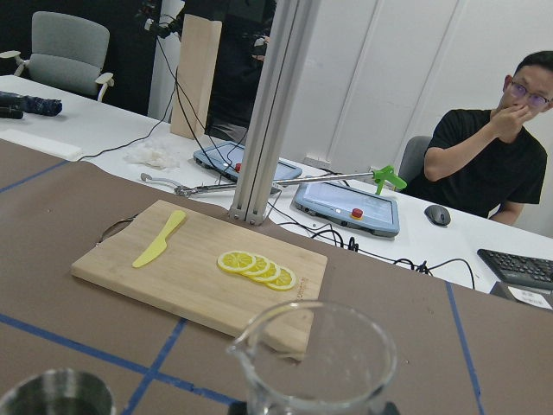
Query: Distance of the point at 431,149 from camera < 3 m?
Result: yes
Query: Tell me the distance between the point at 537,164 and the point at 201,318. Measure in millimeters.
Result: roughly 1564 mm
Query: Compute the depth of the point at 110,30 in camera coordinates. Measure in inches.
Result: roughly 97.3 in
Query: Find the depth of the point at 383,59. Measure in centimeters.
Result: roughly 237.7 cm
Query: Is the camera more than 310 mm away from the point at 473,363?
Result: yes
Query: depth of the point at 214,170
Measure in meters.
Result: roughly 1.202 m
